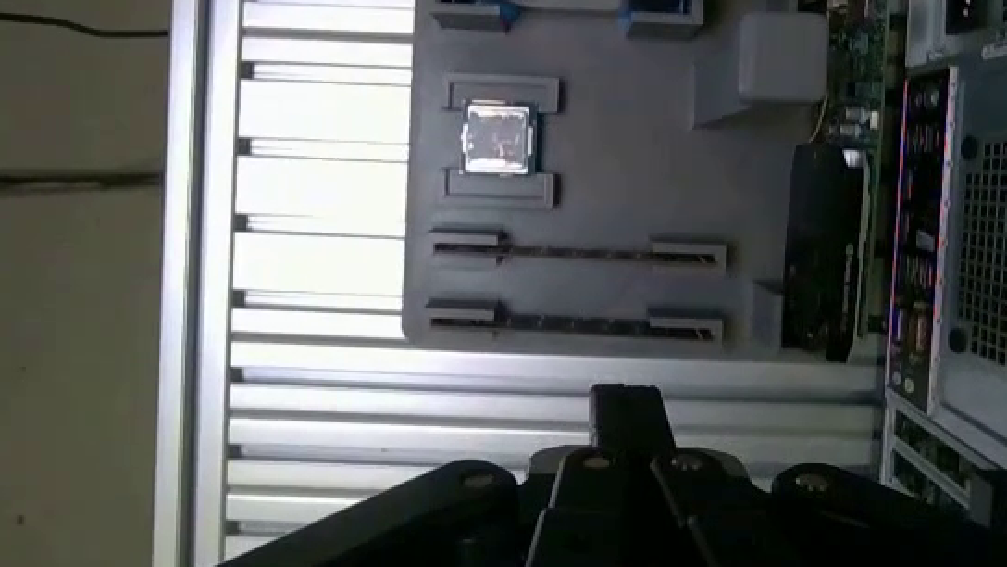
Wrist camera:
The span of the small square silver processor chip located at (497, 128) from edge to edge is four centimetres.
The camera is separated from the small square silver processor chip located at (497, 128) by thirty-six centimetres.
